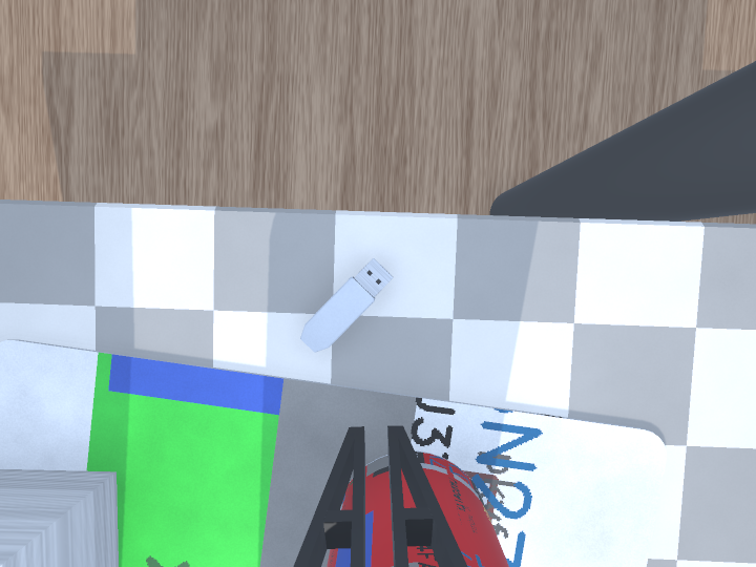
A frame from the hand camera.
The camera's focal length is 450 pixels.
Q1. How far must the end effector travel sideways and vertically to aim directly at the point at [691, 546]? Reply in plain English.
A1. Roughly 14.2 cm right and 10.3 cm down.

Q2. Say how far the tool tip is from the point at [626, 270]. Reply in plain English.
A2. Distance is 13.7 cm.

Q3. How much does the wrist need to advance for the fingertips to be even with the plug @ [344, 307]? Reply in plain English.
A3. Close to 7.2 cm.

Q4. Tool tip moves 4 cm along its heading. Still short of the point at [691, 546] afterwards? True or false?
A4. false

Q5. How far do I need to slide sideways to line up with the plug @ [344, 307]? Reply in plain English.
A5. Roughly 1.2 cm left for the plug @ [344, 307].

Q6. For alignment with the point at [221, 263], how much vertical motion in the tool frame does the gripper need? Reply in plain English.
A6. You need 0.9 cm up.

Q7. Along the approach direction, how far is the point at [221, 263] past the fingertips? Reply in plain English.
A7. The point at [221, 263]: 9.0 cm.

